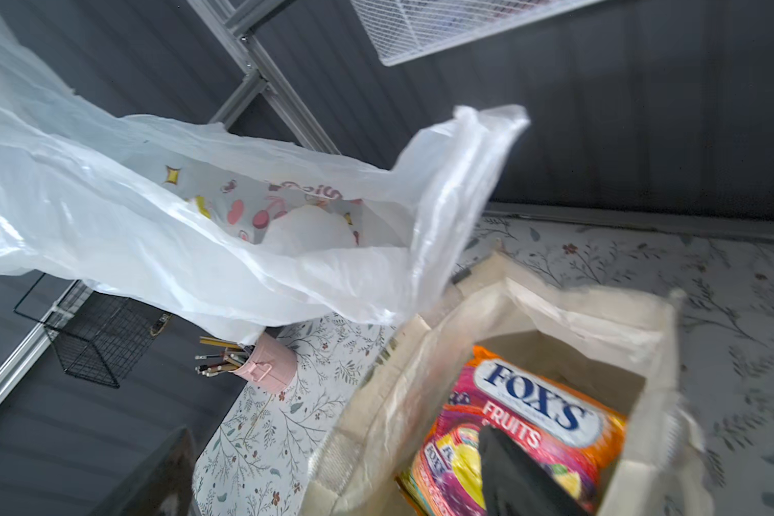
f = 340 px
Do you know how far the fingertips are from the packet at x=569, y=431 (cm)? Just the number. 23
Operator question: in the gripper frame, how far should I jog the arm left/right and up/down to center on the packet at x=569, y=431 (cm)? right by 16, down by 13
